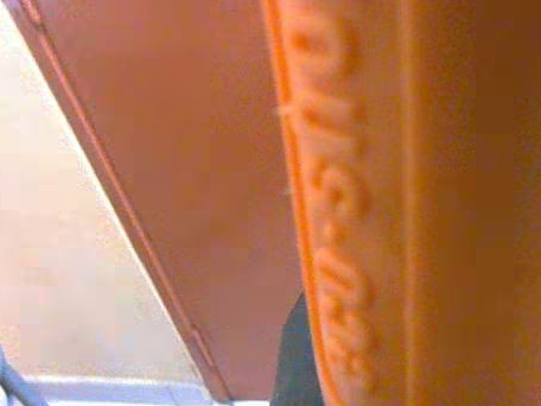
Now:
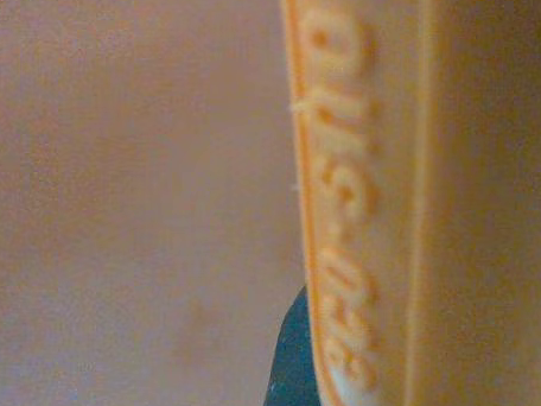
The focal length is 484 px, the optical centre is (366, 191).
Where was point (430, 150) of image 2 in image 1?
moved
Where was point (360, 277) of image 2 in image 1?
moved
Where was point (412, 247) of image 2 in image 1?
moved
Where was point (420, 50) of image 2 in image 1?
moved
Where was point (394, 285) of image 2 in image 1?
moved
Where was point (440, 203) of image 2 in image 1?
moved
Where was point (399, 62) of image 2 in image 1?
moved
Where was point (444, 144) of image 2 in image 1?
moved
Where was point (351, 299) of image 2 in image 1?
moved
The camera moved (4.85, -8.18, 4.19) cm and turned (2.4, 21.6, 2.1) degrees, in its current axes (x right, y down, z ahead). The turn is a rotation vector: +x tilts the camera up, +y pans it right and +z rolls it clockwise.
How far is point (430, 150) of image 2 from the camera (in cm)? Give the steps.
In image 1: it moved, so can't triangulate
Depth ~ 4.9 cm
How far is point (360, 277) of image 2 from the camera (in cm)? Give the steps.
In image 1: it moved, so can't triangulate
Depth ~ 6.2 cm
